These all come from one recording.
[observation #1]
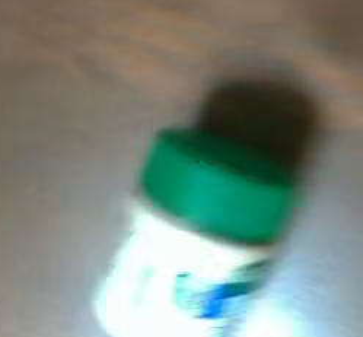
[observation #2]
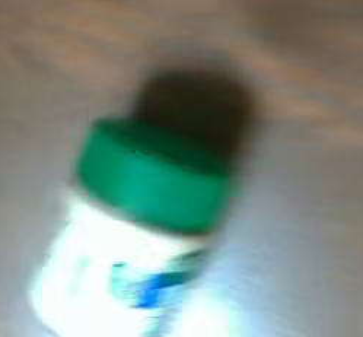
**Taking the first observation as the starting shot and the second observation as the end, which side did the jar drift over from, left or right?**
Right

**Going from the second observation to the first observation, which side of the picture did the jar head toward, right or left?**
Right

